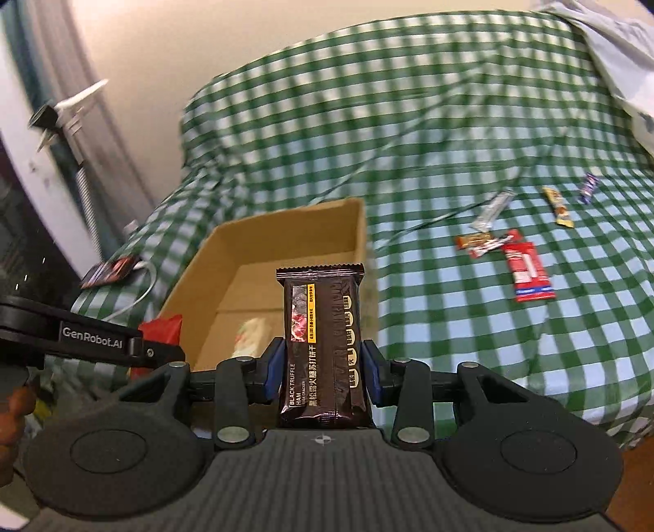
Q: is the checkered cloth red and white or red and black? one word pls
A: Green
Q: Which one is more in the foreground, point (518, 89) or point (249, 364)?
A: Going with point (249, 364).
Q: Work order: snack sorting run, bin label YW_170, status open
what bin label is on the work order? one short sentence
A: The bin label is YW_170.
Q: If I'm looking through this camera, how far away is the box at (348, 229)?
A: Depth: 20.4 in.
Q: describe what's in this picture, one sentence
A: A black gripper holds a dark brown snack pack in front of an open cardboard box, with several small wrapped snacks scattered on a checkered cloth.
Q: Of the dark brown cracker pack at (321, 348) and point (586, 286), which lies nearer to the camera?
A: The closer one is the dark brown cracker pack at (321, 348).
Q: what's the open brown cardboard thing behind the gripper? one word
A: Box
